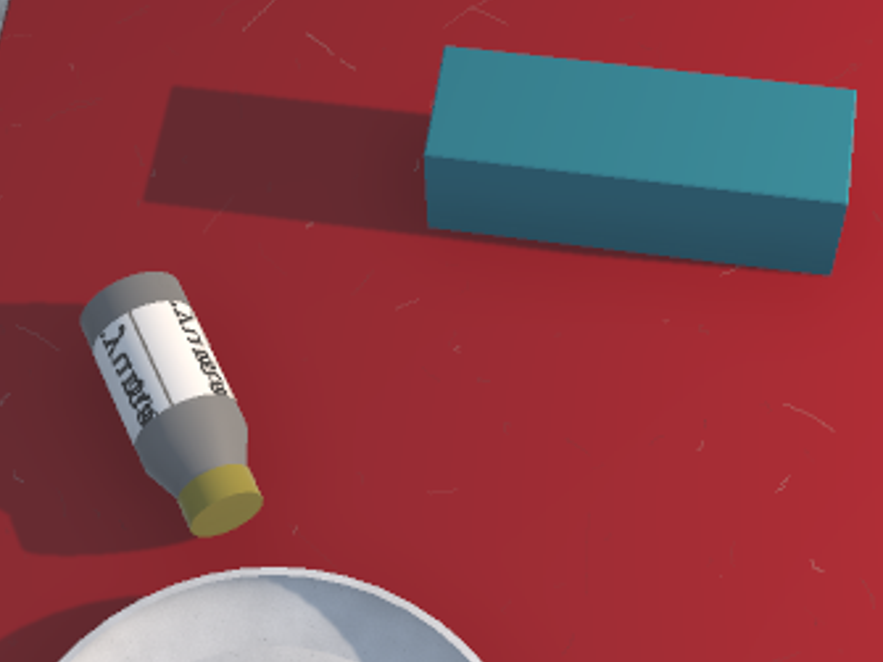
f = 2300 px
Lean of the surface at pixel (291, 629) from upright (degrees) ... 68
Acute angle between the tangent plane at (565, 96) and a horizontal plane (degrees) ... 0
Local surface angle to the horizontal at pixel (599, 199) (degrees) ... 90
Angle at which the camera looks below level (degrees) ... 62
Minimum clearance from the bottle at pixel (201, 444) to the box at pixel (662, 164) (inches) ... 4.2
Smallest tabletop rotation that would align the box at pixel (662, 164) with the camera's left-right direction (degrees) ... 9
